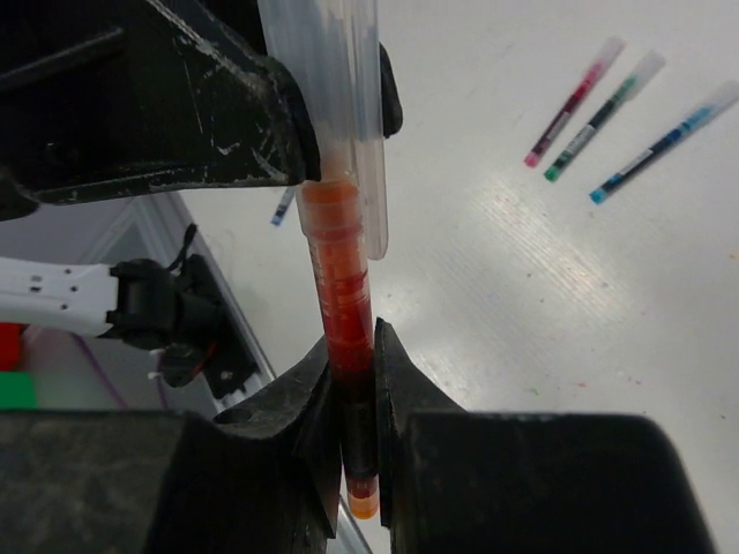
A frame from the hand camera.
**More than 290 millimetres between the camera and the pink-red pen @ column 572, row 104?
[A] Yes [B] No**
A

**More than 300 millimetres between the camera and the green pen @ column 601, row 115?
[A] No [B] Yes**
B

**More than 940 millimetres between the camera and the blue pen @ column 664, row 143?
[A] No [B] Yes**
A

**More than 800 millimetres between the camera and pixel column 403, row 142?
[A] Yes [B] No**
B

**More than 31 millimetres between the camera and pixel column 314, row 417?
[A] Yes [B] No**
A

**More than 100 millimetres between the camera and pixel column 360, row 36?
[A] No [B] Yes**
A

